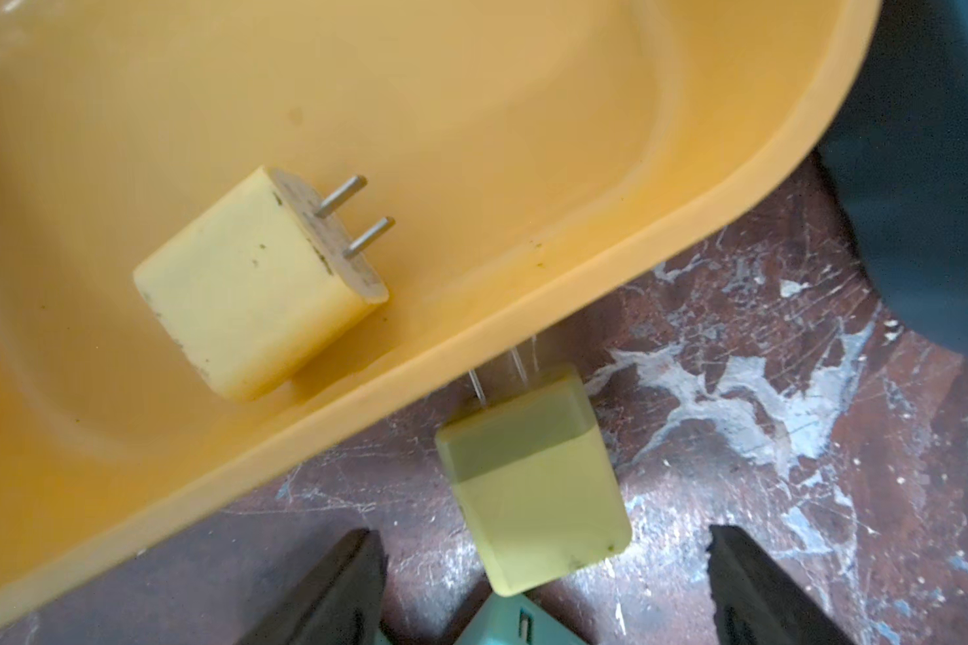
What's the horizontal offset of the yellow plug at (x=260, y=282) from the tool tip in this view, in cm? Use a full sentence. I need to move sideways to line up with the yellow plug at (x=260, y=282), and the move is 6.9 cm left.
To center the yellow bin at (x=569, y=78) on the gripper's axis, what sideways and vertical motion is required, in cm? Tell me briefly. Shift 0.8 cm right and 8.4 cm up.
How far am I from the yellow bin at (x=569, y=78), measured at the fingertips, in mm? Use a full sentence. The yellow bin at (x=569, y=78) is located 117 mm from the end effector's fingertips.
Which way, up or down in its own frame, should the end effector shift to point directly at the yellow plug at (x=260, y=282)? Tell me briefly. Move the gripper up.
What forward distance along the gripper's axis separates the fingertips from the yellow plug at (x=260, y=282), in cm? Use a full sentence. In the gripper's forward direction, the gap from the tips to the yellow plug at (x=260, y=282) measures 3.5 cm.
